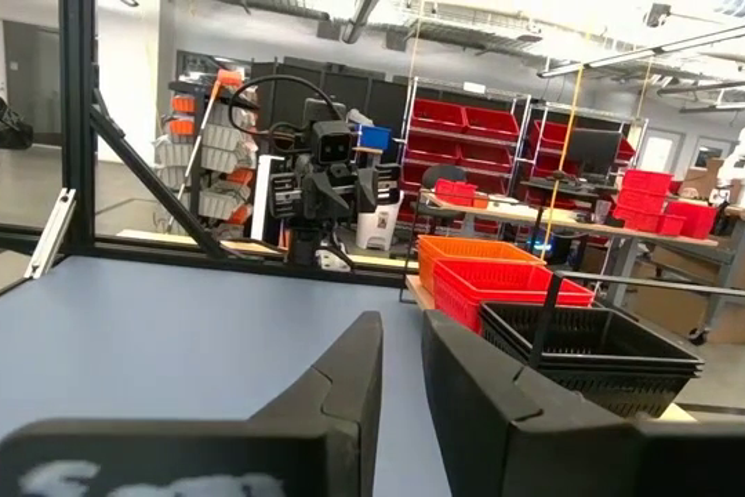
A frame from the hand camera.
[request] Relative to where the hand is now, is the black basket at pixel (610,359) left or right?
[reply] Right
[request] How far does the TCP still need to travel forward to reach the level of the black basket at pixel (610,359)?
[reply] About 193 mm
